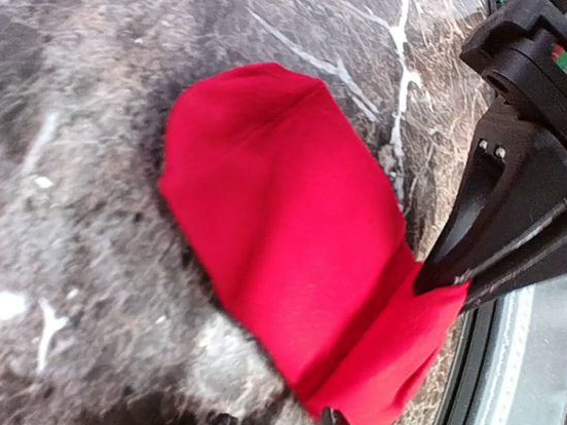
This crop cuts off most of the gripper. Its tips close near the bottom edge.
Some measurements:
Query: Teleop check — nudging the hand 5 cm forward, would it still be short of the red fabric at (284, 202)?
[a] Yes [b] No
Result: b
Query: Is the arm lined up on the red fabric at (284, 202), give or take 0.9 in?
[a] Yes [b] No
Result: b
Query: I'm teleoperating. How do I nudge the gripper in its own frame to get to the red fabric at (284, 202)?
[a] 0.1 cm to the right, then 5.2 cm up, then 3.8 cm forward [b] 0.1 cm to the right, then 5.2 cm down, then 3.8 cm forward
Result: a
